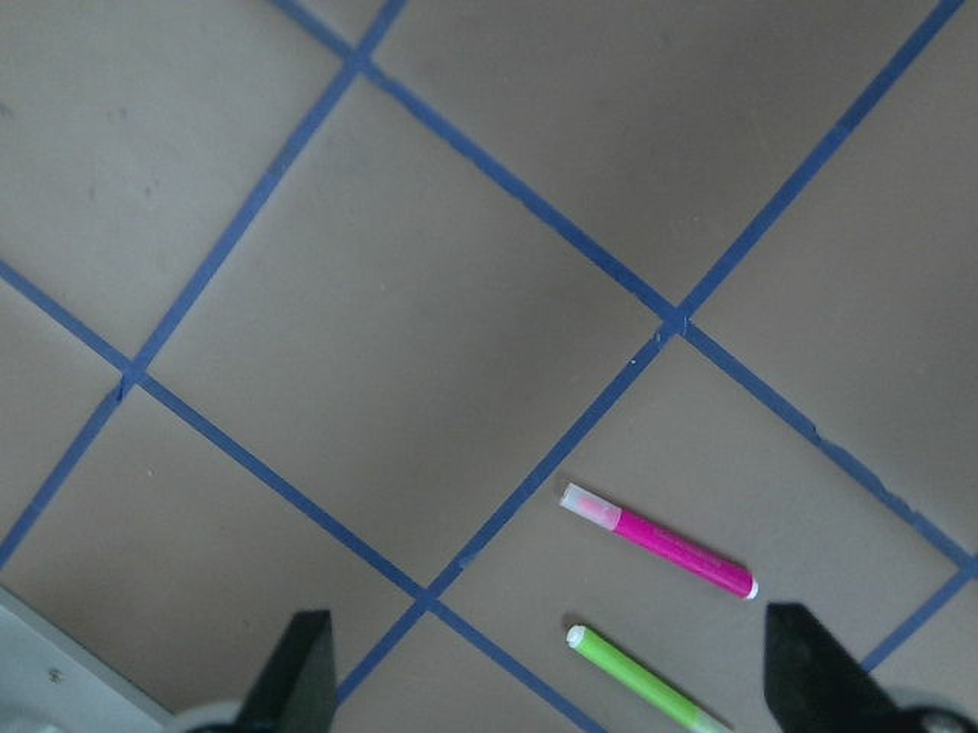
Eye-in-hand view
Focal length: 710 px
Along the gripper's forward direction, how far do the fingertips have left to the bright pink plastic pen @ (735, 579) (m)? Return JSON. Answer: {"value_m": 0.265}
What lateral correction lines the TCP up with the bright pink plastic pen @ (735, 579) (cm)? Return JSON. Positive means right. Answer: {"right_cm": 13.6}
